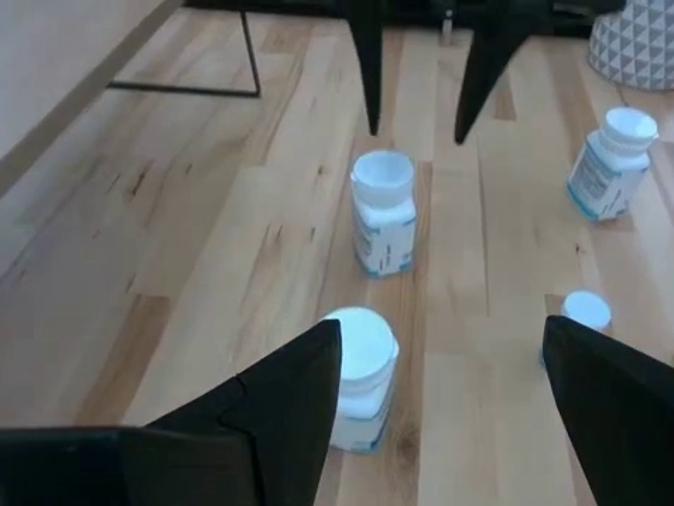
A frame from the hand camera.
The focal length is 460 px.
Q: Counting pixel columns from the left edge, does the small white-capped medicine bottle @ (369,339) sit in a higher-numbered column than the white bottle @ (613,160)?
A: No.
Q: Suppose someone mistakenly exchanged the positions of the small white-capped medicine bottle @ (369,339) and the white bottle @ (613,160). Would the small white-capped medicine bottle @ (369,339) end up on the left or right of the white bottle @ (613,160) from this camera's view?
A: Right.
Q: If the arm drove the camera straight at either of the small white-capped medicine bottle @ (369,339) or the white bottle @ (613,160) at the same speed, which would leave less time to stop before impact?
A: The small white-capped medicine bottle.
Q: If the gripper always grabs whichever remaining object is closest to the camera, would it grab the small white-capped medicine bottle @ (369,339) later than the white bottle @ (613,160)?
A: No.
